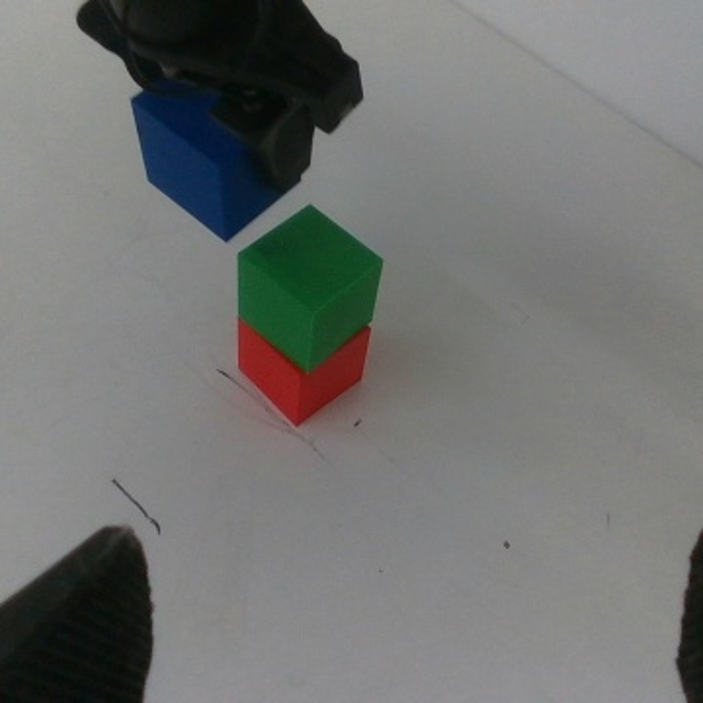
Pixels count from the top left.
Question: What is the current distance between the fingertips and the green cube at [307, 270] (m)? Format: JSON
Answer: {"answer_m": 0.306}

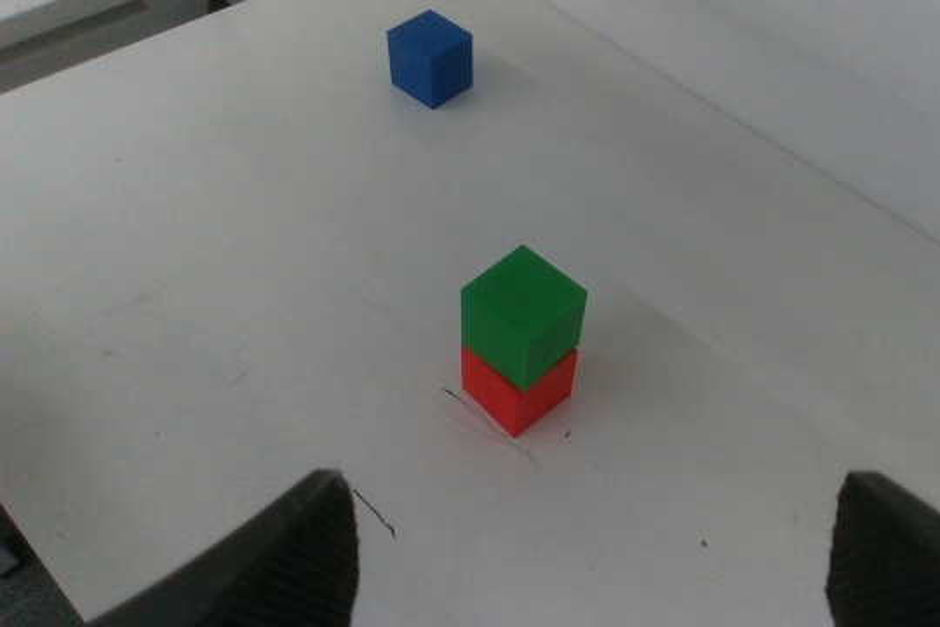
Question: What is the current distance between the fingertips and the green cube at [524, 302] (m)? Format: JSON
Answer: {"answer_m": 0.308}

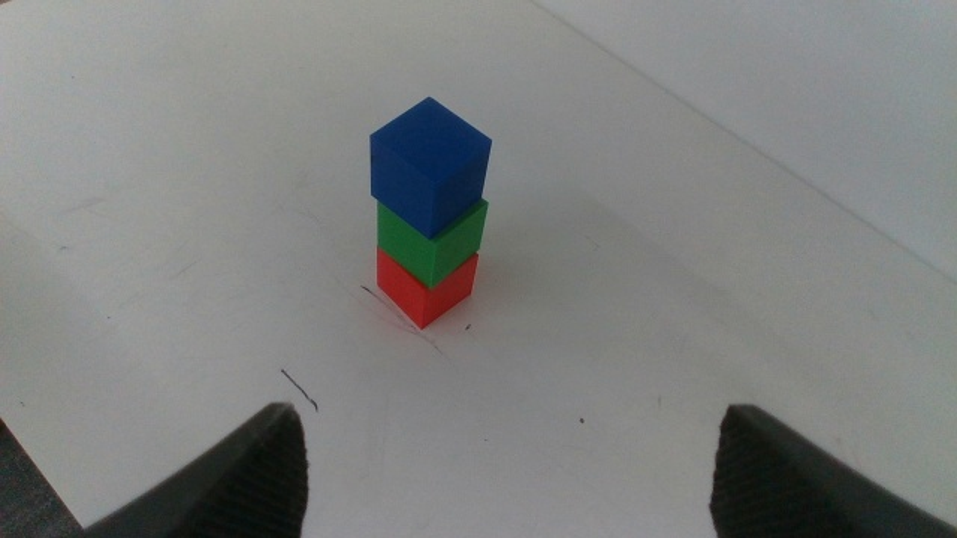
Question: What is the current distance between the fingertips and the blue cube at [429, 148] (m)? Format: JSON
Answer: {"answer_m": 0.275}

